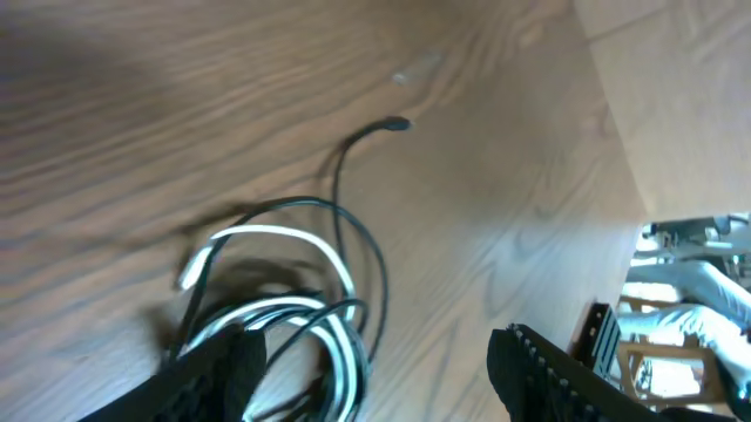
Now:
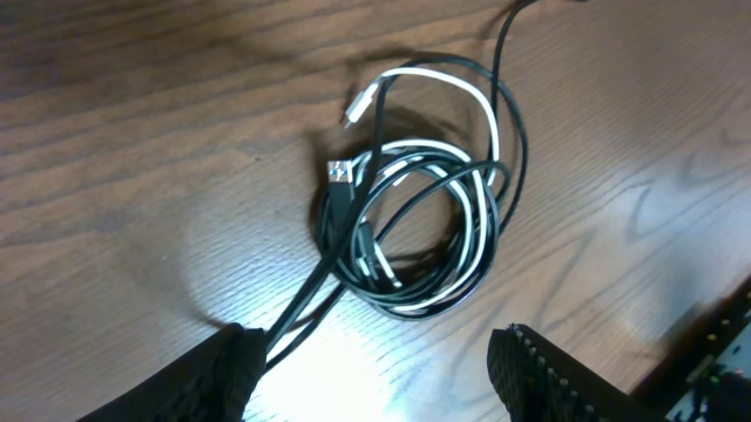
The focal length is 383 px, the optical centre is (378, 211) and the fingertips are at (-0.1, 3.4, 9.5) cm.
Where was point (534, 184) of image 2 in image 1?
[397, 295]
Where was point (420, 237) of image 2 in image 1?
[290, 383]
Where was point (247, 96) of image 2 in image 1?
[60, 292]
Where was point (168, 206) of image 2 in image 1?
out of view
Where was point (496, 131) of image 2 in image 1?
[345, 270]
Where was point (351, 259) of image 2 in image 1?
out of view
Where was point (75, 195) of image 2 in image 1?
out of view
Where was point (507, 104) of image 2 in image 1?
[355, 230]
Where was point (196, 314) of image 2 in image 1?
out of view
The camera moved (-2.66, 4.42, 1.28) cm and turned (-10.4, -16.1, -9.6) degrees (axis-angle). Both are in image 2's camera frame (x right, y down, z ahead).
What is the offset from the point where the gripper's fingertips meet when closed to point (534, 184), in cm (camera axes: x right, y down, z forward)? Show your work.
In image 1: (397, 295)
Lens distortion: small
With the camera's turn undone = (397, 295) rotated by (10.4, 16.1, 9.6) degrees = (498, 238)
Parallax in y = 238 − 184 = 54 px
Pixels from centre = 238 − 211 = 27 px
Depth = (focal length × move down − pixels from centre × move ahead) / parallax = (383 × 4.42 − 27 × 1.28) / 54 = (1692.86 − 34.56) / 54 = 1658.3 / 54 = 30.7 cm
Right of the camera = (x − centre x) × depth / focal length = (534 − 378) × 30.7 / 383 = 12.5 cm
Down from the camera = (y − centre y) × depth / focal length = (184 − 211) × 30.7 / 383 = -2.2 cm
From the fingertips = (right, down, depth) − fingertips = (12.5, -2.2, 30.7) − (-0.1, 3.4, 9.5) = (12.6, -5.6, 21.2) cm
Between the fingers? no
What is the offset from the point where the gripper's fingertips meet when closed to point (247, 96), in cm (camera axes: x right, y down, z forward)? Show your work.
In image 1: (60, 292)
Lens distortion: small
With the camera's turn undone = (60, 292) rotated by (10.4, 16.1, 9.6) degrees = (210, 177)
Parallax in y = 177 − 96 = 81 px
Pixels from centre = 177 − 211 = -34 px
Depth = (focal length × move down − pixels from centre × move ahead) / parallax = (383 × 4.42 − (-34) × 1.28) / 81 = (1692.86 − (-43.52)) / 81 = 1736.38 / 81 = 21.4 cm
Right of the camera = (x − centre x) × depth / focal length = (247 − 378) × 21.4 / 383 = -7.3 cm
Down from the camera = (y − centre y) × depth / focal length = (96 − 211) × 21.4 / 383 = -6.4 cm
From the fingertips = (right, down, depth) − fingertips = (-7.3, -6.4, 21.4) − (-0.1, 3.4, 9.5) = (-7.2, -9.8, 11.9) cm
Between the fingers? no
